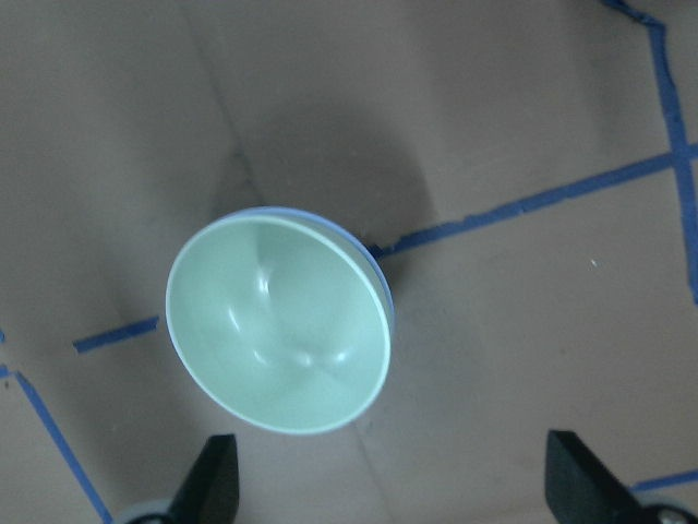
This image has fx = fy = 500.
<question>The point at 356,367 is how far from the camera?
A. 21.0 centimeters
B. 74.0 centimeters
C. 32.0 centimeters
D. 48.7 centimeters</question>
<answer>C</answer>
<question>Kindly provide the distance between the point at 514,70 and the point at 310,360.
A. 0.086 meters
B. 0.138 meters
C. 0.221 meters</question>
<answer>C</answer>
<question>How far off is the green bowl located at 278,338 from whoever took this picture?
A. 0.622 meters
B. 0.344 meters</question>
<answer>B</answer>
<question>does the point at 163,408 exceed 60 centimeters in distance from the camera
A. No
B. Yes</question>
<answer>A</answer>
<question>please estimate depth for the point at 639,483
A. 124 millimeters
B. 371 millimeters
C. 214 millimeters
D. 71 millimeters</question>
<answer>B</answer>
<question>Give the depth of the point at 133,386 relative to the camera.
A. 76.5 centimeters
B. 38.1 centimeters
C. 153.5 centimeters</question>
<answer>B</answer>
